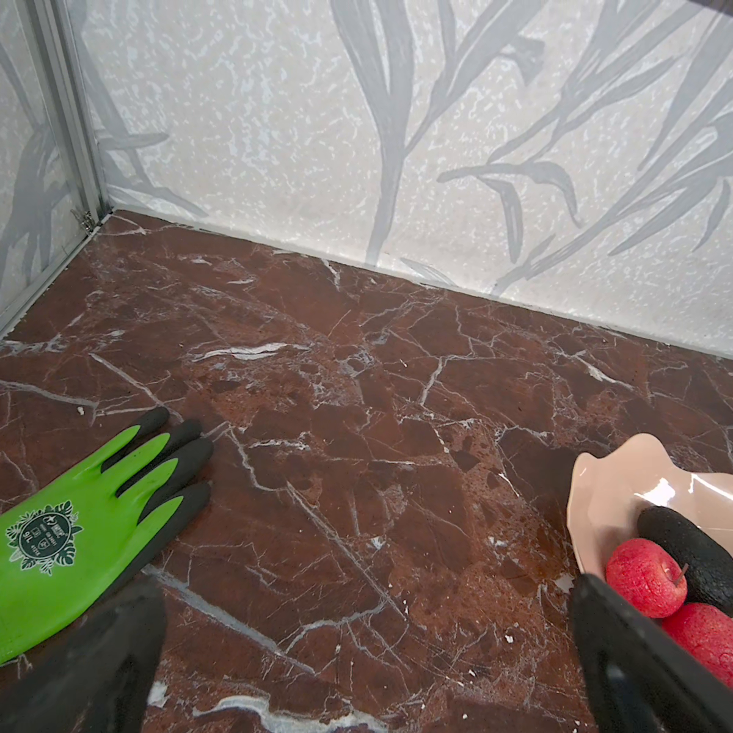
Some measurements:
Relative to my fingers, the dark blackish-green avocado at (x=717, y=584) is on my right.
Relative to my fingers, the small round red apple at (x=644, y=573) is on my right.
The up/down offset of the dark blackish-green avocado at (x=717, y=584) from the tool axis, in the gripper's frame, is 21.6 cm down.
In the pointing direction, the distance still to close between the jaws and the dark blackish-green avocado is 16.2 cm.
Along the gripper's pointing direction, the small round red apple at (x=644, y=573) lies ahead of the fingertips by 16.5 cm.
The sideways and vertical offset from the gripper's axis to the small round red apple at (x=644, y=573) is 23.0 cm right and 20.6 cm down.
